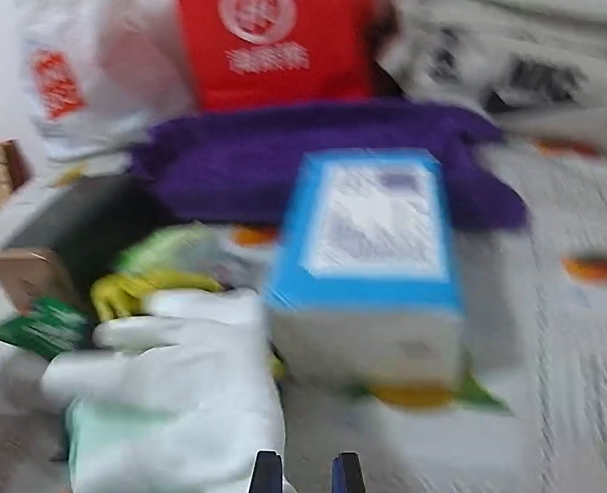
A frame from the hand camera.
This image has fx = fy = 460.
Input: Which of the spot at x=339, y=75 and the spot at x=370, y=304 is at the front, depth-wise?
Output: spot at x=370, y=304
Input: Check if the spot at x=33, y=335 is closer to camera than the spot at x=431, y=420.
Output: no
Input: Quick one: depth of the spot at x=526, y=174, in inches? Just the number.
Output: 16
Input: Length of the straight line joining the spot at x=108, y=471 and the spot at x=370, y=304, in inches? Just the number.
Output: 5
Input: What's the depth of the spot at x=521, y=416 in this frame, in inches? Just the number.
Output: 8
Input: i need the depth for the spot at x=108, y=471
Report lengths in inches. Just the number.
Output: 5
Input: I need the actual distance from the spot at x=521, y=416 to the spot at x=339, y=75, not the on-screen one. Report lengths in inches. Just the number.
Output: 18
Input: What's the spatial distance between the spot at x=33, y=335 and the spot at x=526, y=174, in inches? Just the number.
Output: 17
